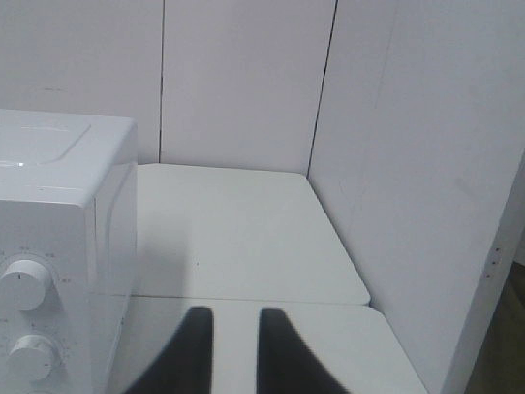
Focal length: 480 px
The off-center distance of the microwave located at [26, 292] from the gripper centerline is 16.0 cm to the left.
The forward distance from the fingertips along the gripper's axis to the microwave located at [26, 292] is 23.6 cm.
